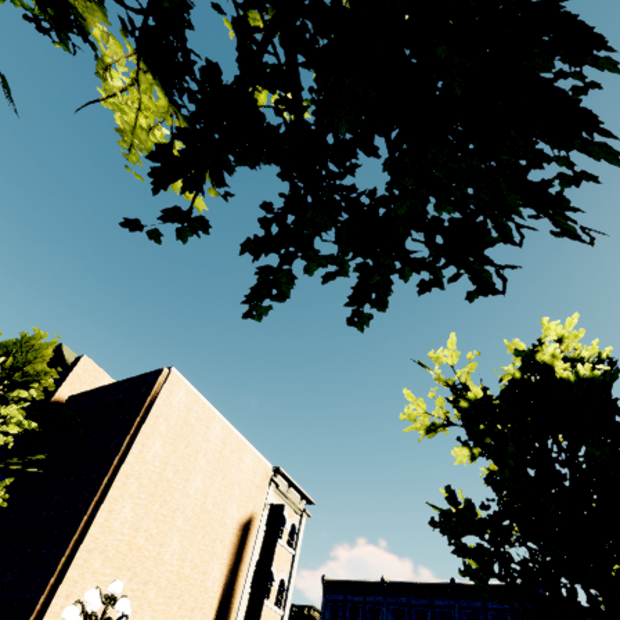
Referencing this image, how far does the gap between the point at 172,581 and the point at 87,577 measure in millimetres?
3166

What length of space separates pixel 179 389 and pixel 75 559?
6.51 m

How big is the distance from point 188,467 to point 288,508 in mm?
6903

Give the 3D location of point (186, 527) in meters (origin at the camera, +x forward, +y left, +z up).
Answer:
(14.66, 4.35, -7.64)

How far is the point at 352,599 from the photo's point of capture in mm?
31813

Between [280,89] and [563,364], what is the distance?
30.4 feet

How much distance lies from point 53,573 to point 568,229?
13.9 metres

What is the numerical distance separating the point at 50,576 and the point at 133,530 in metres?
2.55

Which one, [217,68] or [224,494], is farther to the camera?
[224,494]

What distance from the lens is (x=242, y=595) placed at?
15.9 meters

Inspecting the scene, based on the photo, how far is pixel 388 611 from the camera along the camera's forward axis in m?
30.3

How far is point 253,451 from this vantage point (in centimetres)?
1913

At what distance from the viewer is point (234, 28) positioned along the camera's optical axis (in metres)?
1.17

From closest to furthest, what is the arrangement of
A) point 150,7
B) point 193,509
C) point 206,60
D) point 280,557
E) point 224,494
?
point 206,60
point 150,7
point 193,509
point 224,494
point 280,557

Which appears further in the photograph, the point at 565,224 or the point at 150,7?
the point at 150,7

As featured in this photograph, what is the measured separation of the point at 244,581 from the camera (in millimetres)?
16310

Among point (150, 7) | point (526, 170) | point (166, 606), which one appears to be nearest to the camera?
point (526, 170)

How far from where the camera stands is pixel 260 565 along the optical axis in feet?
54.7

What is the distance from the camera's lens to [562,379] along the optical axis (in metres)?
8.29

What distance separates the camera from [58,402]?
1834 cm

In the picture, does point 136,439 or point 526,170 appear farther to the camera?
point 136,439

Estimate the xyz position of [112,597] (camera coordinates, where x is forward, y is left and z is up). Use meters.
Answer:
(7.27, 3.50, -5.10)

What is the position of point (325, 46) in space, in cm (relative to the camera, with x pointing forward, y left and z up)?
(210, -6, 117)
